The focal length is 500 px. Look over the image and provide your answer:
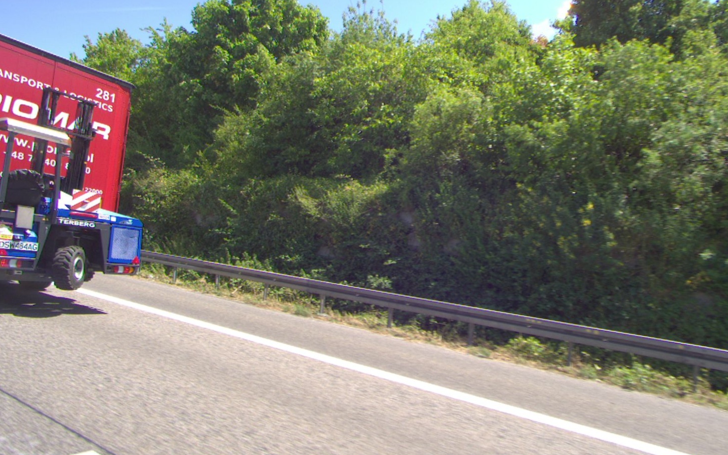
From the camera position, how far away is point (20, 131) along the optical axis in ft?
23.8

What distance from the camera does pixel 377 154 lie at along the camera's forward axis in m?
18.3

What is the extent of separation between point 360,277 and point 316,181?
6.18m

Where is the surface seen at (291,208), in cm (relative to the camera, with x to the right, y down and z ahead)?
(-240, -60, 1704)

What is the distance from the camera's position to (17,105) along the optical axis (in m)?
7.53

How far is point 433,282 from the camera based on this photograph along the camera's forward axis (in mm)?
13243

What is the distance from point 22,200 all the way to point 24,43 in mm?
2104

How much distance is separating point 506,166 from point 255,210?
9.26m

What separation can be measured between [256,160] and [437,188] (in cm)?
840

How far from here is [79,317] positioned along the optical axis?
823cm

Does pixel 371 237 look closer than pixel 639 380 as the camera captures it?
No

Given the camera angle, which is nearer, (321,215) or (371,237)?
(371,237)

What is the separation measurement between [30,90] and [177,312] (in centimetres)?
421

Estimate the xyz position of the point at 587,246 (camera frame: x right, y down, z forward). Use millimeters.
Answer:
(5264, 431, 11221)

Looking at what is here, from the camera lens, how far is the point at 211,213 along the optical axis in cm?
1971

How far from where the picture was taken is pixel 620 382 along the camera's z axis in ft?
24.6

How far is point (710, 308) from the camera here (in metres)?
9.42

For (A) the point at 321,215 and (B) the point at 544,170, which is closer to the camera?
(B) the point at 544,170

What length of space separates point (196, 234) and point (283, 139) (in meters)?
4.98

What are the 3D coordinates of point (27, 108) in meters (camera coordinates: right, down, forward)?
(-4.73, -1.60, 7.65)

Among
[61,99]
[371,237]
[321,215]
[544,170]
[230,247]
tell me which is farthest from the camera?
[230,247]

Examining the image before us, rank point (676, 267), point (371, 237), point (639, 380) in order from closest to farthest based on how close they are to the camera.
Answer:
point (639, 380) → point (676, 267) → point (371, 237)

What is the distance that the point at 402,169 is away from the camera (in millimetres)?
14681
